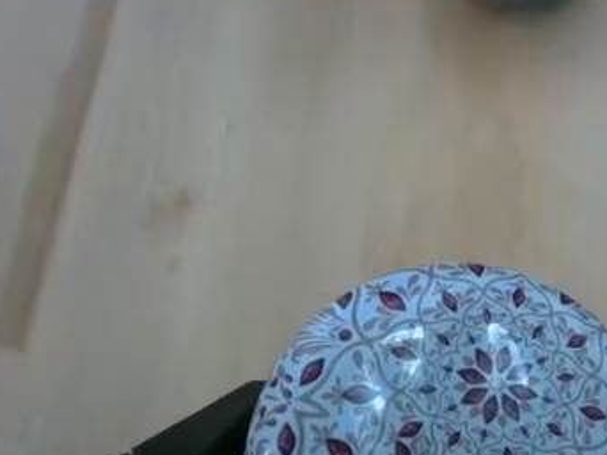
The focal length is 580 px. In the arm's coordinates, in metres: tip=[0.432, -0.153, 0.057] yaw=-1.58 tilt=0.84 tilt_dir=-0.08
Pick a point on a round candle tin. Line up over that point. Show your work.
Round candle tin: at (462, 448)
Where the gripper would land: (445, 408)
Error right in the image ≈ -0.003 m
Error up in the image ≈ -0.014 m
Image right, in the arm's axes = (cos(yaw), sin(yaw)) = (cos(-1.58), sin(-1.58)) = (-0.009, -1.000)
Image up, in the arm's axes = (-sin(yaw), cos(yaw)) = (1.000, -0.009)
Move = error right × image right + error up × image up = -0.003 × (-0.009, -1.000) + (-0.014) × (1.000, -0.009) = (-0.014, 0.003) m
New position = tip + move = (0.432, -0.153) + (-0.014, 0.003) = (0.418, -0.150) m
Length of the move = √((-0.014)² + 0.003²) = 0.014 m
Lined up to begin with (within 0.02 m)? 0.014 < 0.02, so yes
